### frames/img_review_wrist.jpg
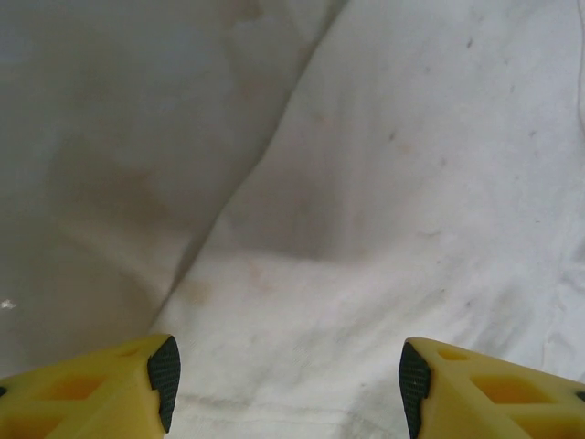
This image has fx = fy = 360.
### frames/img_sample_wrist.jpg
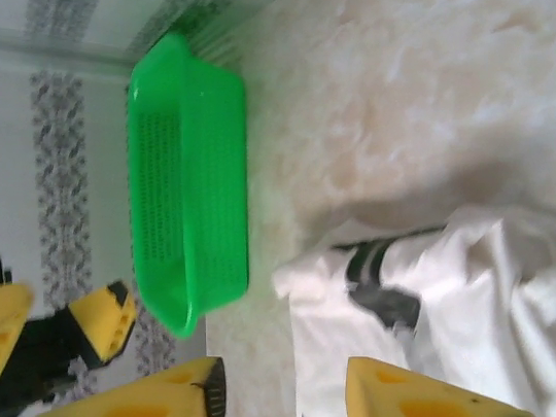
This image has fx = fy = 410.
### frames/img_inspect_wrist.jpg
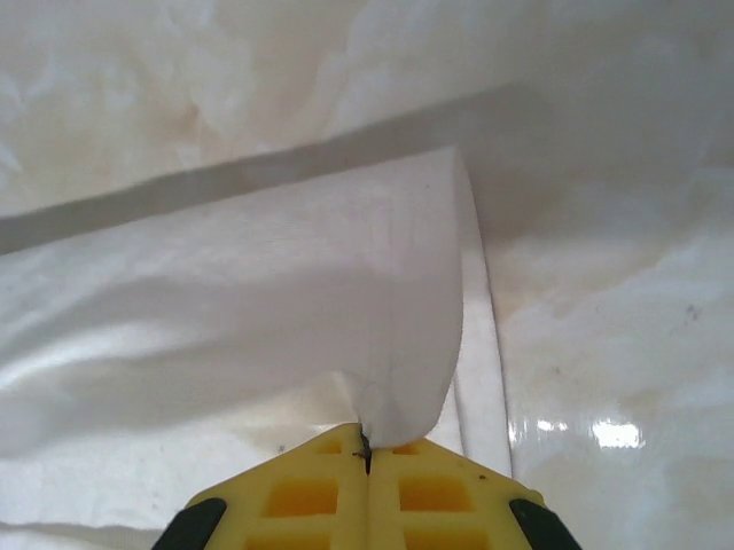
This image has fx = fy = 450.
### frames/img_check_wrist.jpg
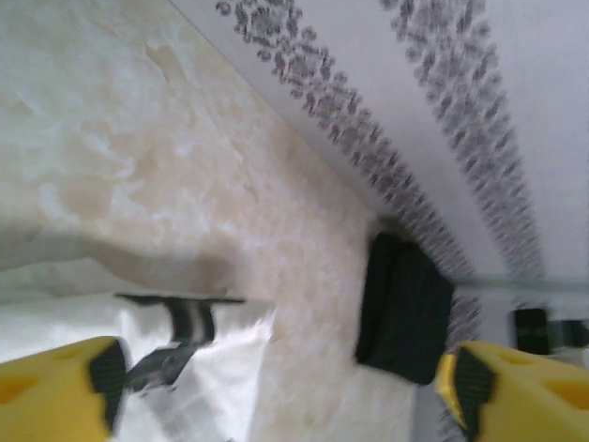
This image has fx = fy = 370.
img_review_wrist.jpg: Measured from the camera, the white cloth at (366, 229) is 0.117m away.
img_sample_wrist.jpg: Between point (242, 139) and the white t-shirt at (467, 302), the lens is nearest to the white t-shirt at (467, 302).
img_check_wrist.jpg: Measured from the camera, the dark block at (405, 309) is 0.610m away.
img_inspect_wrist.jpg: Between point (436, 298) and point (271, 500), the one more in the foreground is point (271, 500).
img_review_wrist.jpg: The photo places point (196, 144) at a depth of 0.089m.
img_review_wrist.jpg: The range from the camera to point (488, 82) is 0.117m.
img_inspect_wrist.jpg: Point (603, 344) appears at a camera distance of 0.131m.
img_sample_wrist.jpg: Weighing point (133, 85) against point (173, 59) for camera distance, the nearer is point (173, 59).
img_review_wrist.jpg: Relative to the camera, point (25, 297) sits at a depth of 0.086m.
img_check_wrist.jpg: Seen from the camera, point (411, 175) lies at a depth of 0.527m.
